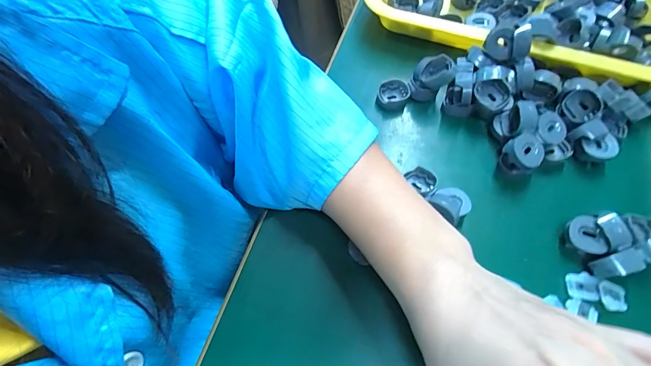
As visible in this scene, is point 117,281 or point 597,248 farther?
point 597,248

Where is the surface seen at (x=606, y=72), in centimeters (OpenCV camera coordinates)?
(24.4, -9.6, 29.3)

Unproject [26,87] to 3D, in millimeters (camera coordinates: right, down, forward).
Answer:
(-119, -38, 134)

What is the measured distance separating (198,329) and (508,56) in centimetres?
33.8

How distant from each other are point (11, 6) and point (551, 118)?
13.19 inches

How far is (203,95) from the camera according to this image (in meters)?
0.21

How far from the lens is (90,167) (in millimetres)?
151

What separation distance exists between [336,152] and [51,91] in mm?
143

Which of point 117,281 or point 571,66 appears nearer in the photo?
point 117,281

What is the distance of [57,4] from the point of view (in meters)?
0.14

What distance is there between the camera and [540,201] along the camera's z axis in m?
0.27

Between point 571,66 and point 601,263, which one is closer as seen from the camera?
point 601,263

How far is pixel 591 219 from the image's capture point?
0.24m

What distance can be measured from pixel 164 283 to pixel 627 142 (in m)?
0.38

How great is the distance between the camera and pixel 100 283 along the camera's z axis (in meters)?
0.17

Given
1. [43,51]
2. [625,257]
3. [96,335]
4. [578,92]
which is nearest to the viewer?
[43,51]

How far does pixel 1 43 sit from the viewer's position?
0.421ft

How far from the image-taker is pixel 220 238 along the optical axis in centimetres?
24.2

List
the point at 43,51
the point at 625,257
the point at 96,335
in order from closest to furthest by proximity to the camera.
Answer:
the point at 43,51 → the point at 96,335 → the point at 625,257

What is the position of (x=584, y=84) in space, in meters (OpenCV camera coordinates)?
(0.223, -0.085, 0.290)

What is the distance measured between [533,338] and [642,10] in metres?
0.39

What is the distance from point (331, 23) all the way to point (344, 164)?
0.29 metres

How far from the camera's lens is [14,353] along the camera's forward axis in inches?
5.82
